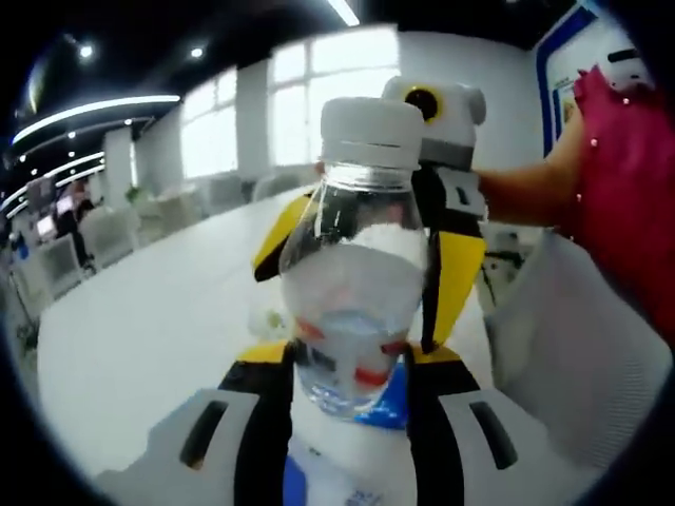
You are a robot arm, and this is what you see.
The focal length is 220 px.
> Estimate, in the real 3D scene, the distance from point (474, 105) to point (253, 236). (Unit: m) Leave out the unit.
0.758
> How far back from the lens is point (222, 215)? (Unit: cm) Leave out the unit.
108.0
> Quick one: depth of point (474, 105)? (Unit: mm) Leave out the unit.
119
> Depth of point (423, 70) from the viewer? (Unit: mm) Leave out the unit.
1726
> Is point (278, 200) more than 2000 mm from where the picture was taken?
nope
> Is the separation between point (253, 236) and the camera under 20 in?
nope
